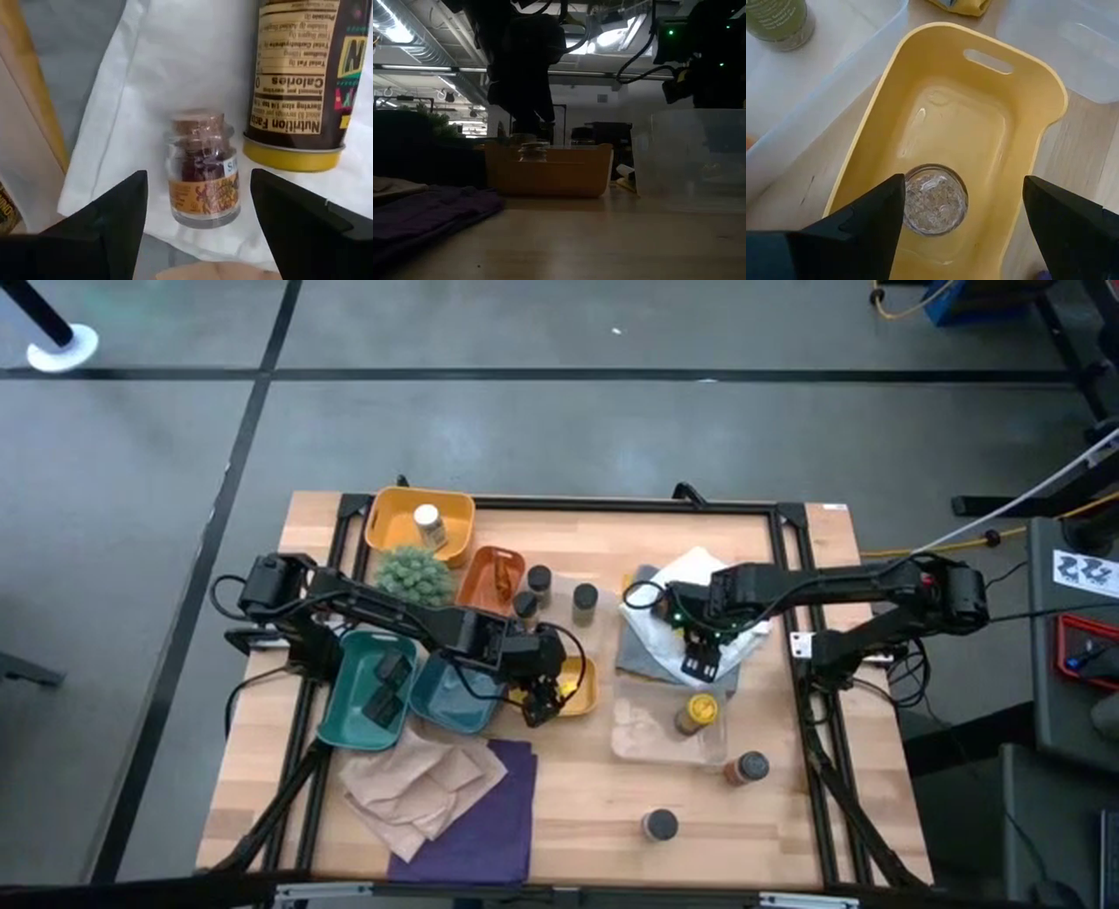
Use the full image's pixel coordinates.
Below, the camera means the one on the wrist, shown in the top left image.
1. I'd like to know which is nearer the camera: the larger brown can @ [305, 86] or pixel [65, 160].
The larger brown can @ [305, 86].
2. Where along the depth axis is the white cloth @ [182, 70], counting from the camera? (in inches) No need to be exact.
~6 in.
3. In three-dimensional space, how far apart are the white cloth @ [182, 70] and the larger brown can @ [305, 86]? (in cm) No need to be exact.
~6 cm.
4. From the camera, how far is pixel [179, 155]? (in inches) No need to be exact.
~5 in.
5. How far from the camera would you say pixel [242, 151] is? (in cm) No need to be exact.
~15 cm.
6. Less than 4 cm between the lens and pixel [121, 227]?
No.
